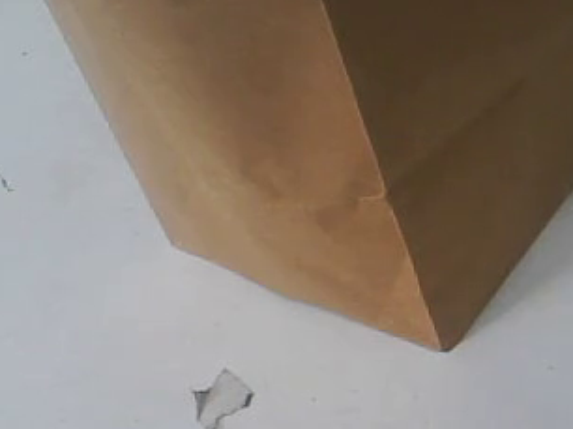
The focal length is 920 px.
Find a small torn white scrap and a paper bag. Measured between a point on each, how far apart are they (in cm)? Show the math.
Small torn white scrap: at (229, 394), depth ~ 31.7 cm
Paper bag: at (358, 70), depth ~ 23.7 cm
Gap in the image plane ~ 10.3 cm
Depth gap = 31.7 - 23.7 = 8.0 cm
Distance = sqrt(gap in the image plane**2 + depth gap**2) = sqrt(10.3**2 + 8.0**2) = 13.0 cm
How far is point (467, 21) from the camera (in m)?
0.266
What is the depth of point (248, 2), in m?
0.237
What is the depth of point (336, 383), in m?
0.309
